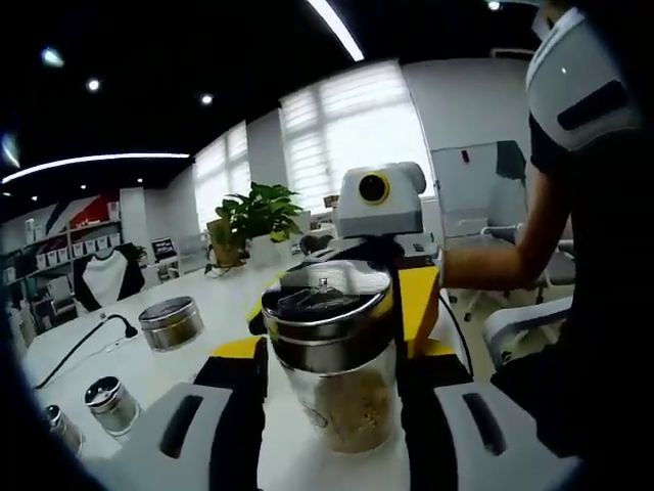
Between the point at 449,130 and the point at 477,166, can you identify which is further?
the point at 449,130

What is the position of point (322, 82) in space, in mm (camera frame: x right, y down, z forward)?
(-148, -2122, 2238)

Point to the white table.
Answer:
(152, 368)

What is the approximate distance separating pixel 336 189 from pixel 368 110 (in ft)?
3.405

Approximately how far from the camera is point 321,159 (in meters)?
2.489

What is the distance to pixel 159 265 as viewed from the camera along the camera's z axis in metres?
2.168

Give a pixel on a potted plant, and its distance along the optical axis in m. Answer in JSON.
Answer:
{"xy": [249, 214], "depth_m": 0.830}

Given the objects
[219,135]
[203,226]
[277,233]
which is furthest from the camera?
[203,226]

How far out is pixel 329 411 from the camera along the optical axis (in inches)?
2.82

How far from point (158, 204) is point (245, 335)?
568.6cm

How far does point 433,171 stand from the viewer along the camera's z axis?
6.001 feet

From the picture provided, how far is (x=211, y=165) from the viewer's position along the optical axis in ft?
10.954

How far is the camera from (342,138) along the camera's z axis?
2332 millimetres

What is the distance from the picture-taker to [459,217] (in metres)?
1.771

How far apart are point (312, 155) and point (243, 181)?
49.73 inches

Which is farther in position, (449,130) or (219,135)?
(219,135)

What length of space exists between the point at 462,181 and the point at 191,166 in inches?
186.91

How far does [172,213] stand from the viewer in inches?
164.20

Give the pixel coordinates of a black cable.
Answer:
(75,348)

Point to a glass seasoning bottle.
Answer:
[328, 368]

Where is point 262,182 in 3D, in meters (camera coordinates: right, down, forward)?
(-1.023, -0.878, 2.867)

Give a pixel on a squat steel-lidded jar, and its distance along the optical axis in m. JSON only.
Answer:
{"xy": [171, 322], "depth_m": 0.112}
